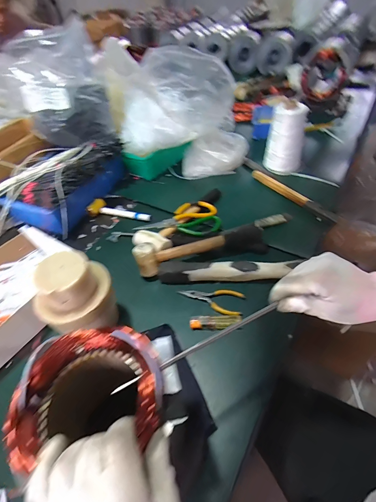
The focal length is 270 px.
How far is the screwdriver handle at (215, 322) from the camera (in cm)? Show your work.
Edges: (189, 321), (241, 320)
Physical size across the view ≈ 8.8 cm
Apparent size = √((241 - 189)² + (321 - 320)²) = 52 px
Distance from the camera = focal length · physical size / apparent size = 270 · 8.8 / 52 = 45.7 cm
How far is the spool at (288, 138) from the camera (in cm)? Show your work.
Edges: (291, 101), (279, 175)
Physical size across the view ≈ 19.8 cm
Apparent size = √((291 - 279)² + (175 - 101)²) = 75 px
Distance from the camera = focal length · physical size / apparent size = 270 · 19.8 / 75 = 71.3 cm
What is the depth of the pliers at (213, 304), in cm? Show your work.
Edges: (178, 292), (242, 315)
Physical size across the view ≈ 12.4 cm
Apparent size = √((242 - 178)² + (315 - 292)²) = 68 px
Distance from the camera = focal length · physical size / apparent size = 270 · 12.4 / 68 = 49.2 cm
